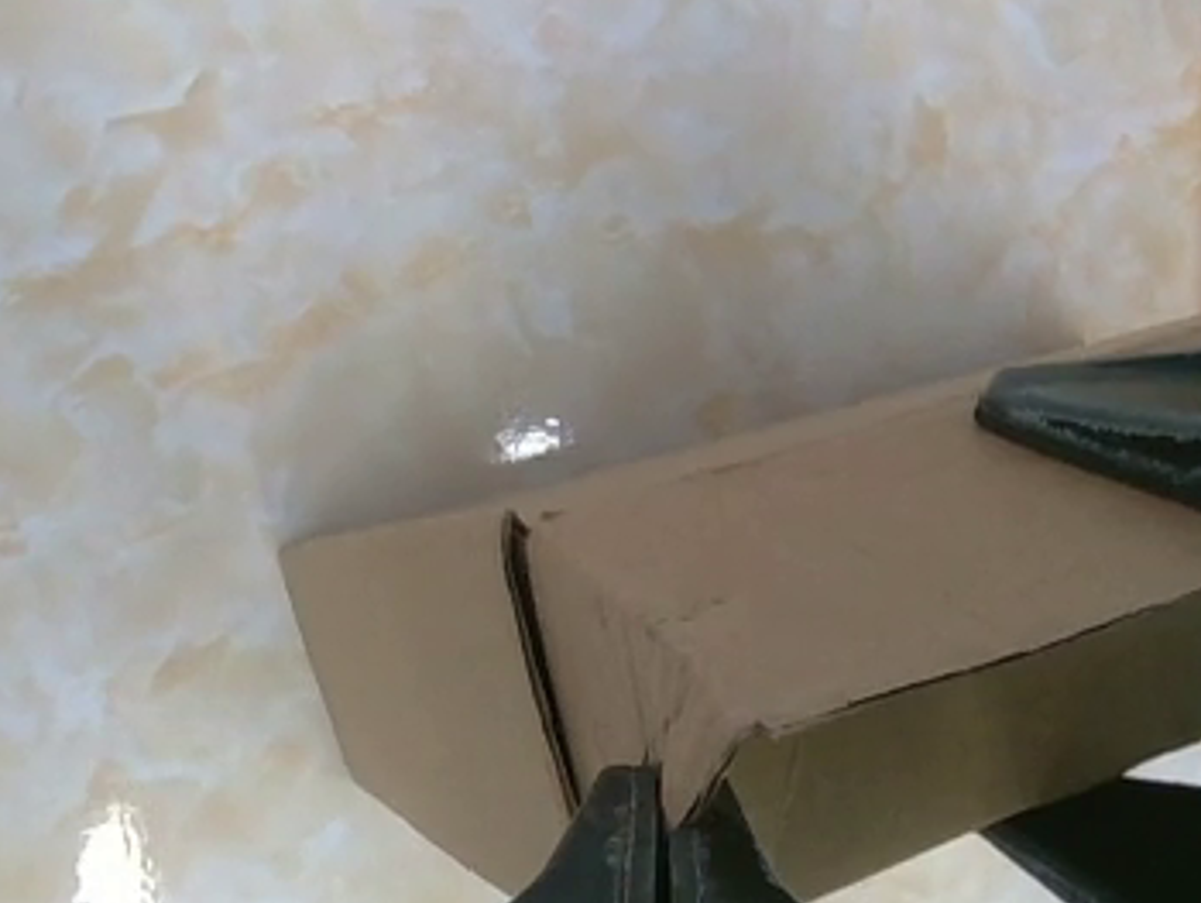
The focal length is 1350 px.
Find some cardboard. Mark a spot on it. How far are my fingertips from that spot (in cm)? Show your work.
Where the fingertips would meet: pixel (667, 803), depth: about 14.9 cm
Cardboard: pixel (890, 619), depth: about 14.6 cm
Forward = object depth - fingertip depth = 14.6 - 14.9 = -0.3 cm
Right of the fingertips: about 2.4 cm
Down from the fingertips: about -2.0 cm
Distance = sqrt(forward^2 + right^2 + down^2) = sqrt((-0.3)^2 + 2.4^2 + (-2.0)^2) = 3.1 cm
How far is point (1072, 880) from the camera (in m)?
0.19
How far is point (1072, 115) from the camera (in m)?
0.42
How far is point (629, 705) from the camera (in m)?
0.15
